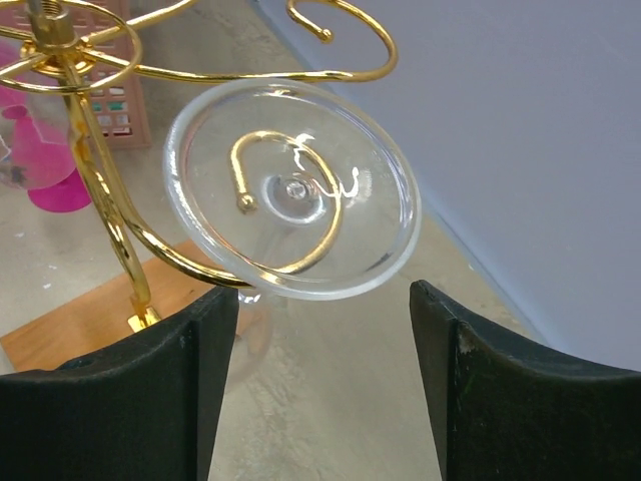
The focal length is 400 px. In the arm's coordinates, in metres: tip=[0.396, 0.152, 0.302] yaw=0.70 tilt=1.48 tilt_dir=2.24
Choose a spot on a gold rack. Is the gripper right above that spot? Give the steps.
Gold rack: at (54, 52)
Going straight down, the gripper lands at: (253, 419)
Error right in the image ≈ -0.106 m
Error up in the image ≈ 0.064 m
Image right, in the arm's axes = (cos(yaw), sin(yaw)) = (cos(0.70), sin(0.70)) = (0.765, 0.644)
Image up, in the arm's axes = (-sin(yaw), cos(yaw)) = (-0.644, 0.765)
Move = error right * image right + error up * image up = -0.106 * (0.765, 0.644) + 0.064 * (-0.644, 0.765) = (-0.122, -0.019) m
Target = tip + move = (0.396, 0.152) + (-0.122, -0.019) = (0.274, 0.133) m
Length of the move = sqrt((-0.122)^2 + (-0.019)^2) = 0.123 m
Lined up (within 0.02 m)? 0.123 >= 0.02, so no
